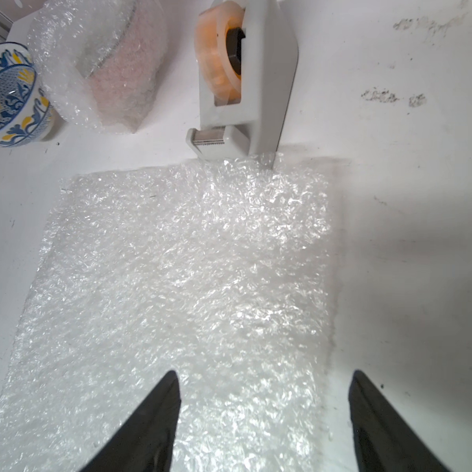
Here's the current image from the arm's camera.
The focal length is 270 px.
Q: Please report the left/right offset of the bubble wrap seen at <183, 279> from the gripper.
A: For the bubble wrap seen at <183, 279>: 2.4 in to the left.
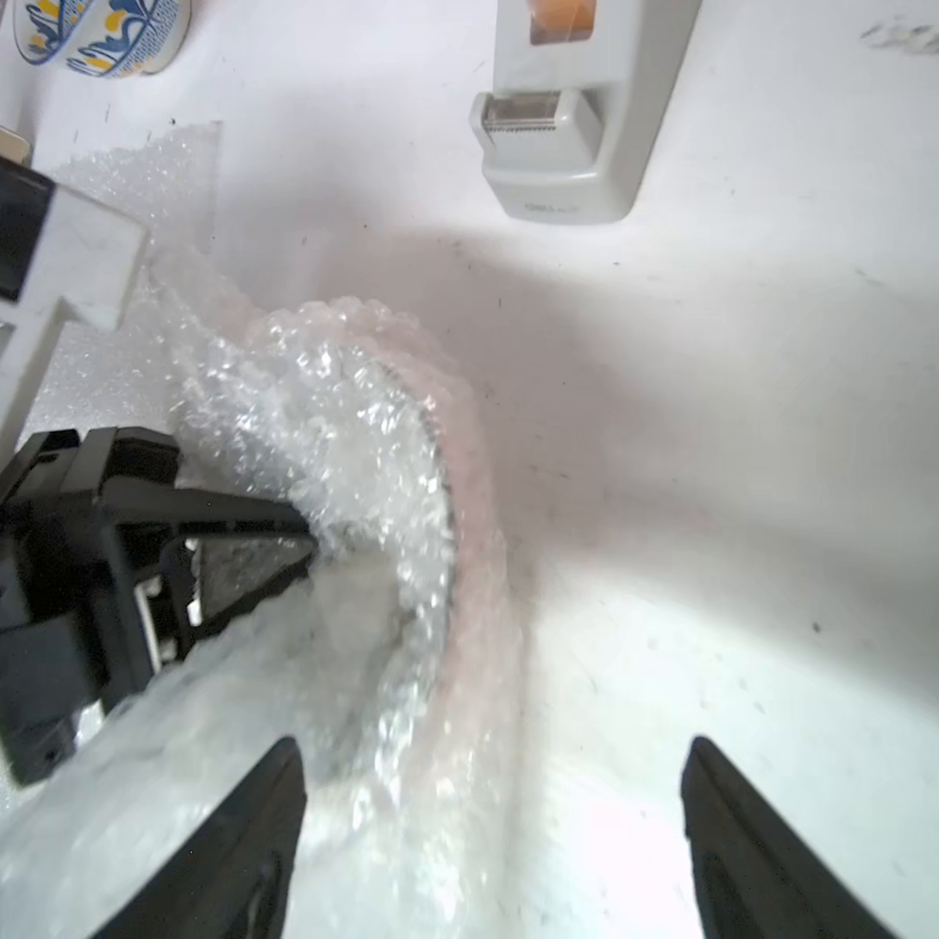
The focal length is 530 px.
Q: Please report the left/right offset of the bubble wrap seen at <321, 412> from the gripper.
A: For the bubble wrap seen at <321, 412>: 1.9 in to the left.
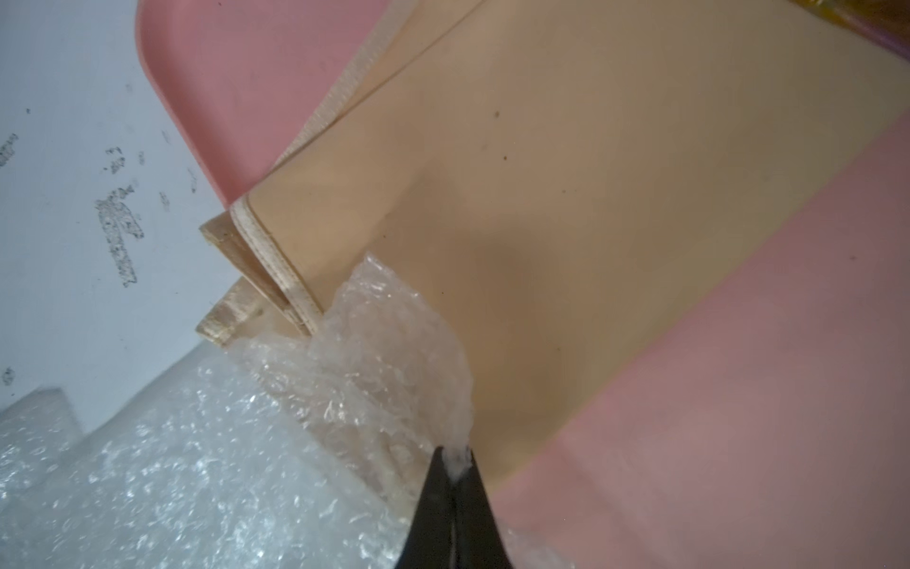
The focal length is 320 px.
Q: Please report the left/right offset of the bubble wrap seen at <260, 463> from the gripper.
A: For the bubble wrap seen at <260, 463>: 3.3 in to the left.
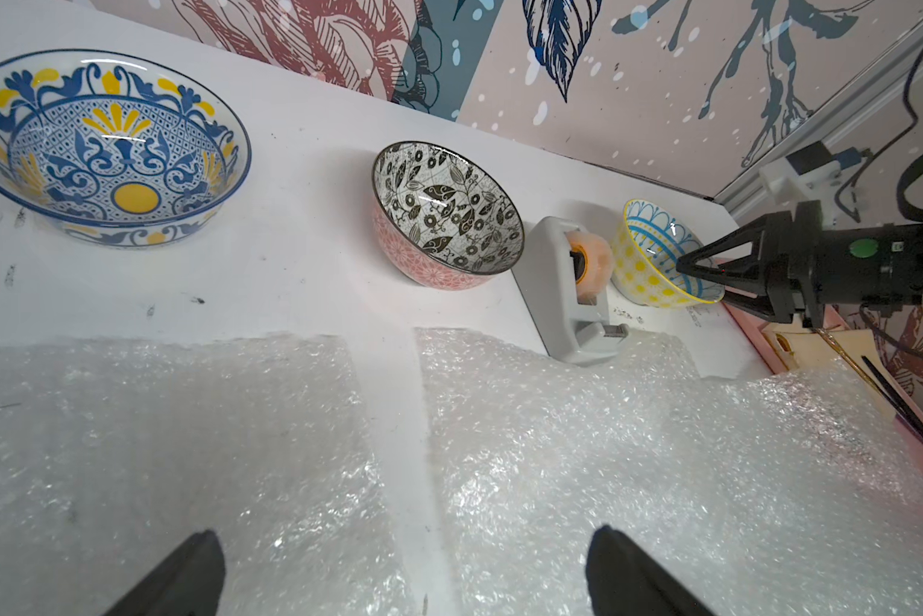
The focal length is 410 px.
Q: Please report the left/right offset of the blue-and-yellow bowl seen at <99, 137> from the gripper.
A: For the blue-and-yellow bowl seen at <99, 137>: 7.0 in to the left.
